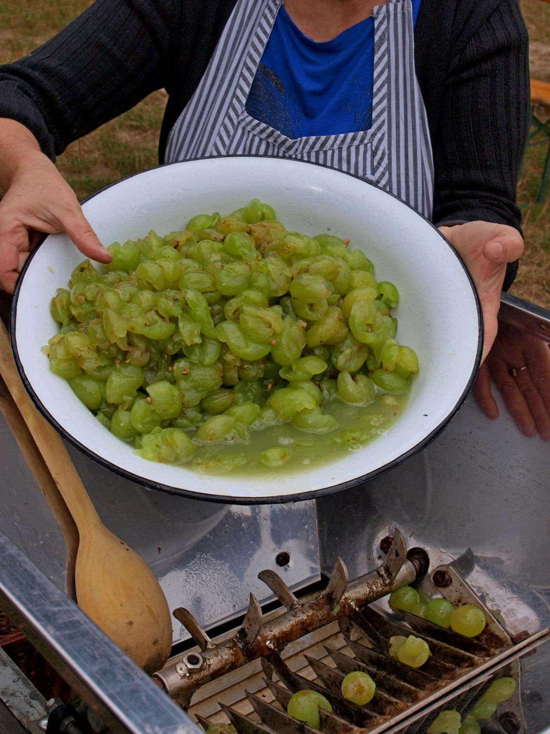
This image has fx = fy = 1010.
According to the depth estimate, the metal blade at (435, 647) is seventy-nine centimetres from the camera.
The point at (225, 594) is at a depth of eighty-nine centimetres.
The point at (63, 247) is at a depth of eighty-one centimetres.
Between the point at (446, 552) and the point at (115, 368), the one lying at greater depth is the point at (446, 552).
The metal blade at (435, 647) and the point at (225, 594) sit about nineteen centimetres from each other.
